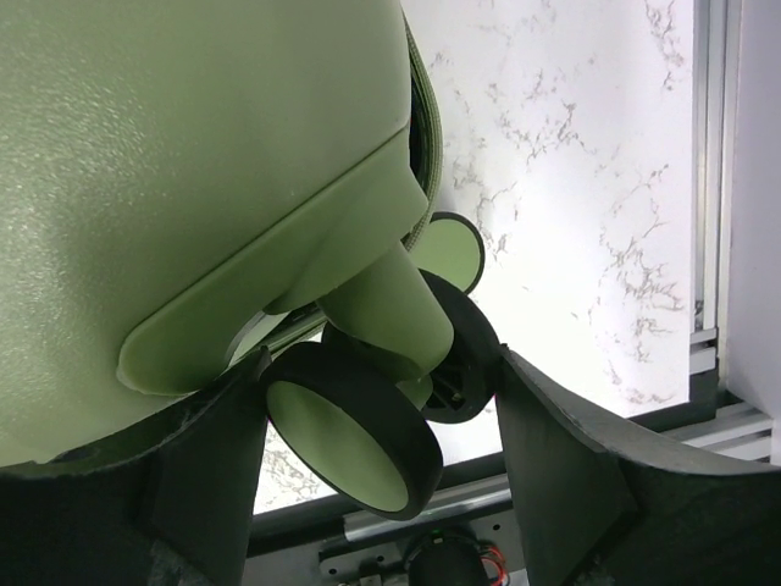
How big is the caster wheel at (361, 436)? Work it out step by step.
Actual span ≈ 5.1 cm
Endpoints: (280, 355), (428, 502)
Span in pixels = √((428 - 280)² + (502 - 355)²) = 209 px
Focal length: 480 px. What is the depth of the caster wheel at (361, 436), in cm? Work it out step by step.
Distance = focal length × actual span / span in pixels = 480 × 5.1 / 209 = 11.7 cm
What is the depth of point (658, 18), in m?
0.303
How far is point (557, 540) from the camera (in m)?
0.087
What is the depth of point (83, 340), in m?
0.080
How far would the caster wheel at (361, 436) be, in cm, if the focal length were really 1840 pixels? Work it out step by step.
Distance = focal length × actual span / span in pixels = 1840 × 5.1 / 209 = 44.9 cm
